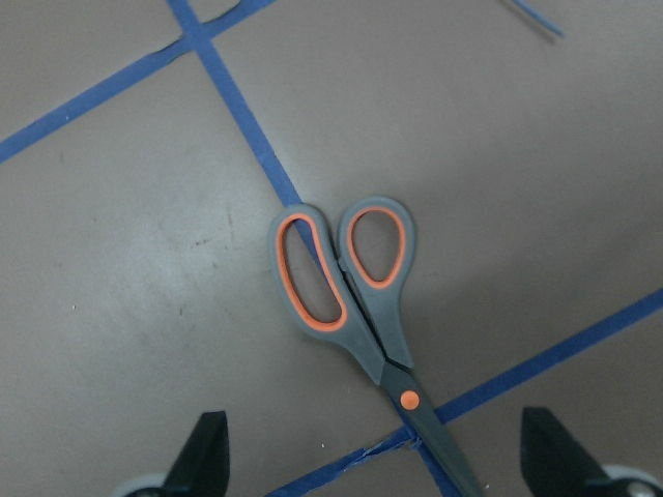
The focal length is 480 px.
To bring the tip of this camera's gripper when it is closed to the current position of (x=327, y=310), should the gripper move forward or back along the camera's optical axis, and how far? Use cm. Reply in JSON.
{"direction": "forward", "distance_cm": 10.0}

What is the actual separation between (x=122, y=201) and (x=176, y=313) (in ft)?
0.219

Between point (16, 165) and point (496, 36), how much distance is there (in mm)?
263

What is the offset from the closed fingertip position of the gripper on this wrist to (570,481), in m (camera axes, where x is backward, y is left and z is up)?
(0.046, -0.044, 0.002)

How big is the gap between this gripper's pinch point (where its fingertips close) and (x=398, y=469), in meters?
0.128

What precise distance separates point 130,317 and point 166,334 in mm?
22

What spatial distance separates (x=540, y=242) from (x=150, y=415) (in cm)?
23.3

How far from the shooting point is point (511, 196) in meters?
0.253

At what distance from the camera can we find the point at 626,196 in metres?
0.251

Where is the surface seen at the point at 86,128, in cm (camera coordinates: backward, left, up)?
(-25.6, 13.2, 6.5)

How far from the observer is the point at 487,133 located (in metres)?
0.250

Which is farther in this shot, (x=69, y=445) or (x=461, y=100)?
(x=69, y=445)

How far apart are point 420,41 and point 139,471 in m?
0.281

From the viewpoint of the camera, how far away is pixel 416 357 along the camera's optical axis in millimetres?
262

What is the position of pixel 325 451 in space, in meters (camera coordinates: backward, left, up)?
(-0.268, 0.005, -0.113)

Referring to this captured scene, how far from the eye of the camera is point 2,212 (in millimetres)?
261

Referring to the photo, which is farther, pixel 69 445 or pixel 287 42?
pixel 69 445

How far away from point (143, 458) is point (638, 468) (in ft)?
0.905

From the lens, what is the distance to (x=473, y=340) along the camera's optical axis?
0.260m

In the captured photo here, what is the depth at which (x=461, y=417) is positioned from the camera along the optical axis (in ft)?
0.866

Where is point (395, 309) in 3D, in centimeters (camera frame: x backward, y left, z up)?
(-25.4, -3.2, -3.1)

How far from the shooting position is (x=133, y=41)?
25.1cm

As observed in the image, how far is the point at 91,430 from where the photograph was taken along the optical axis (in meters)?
0.270

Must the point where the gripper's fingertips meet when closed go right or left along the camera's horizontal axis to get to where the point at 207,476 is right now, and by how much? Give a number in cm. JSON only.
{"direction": "left", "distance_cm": 4.5}
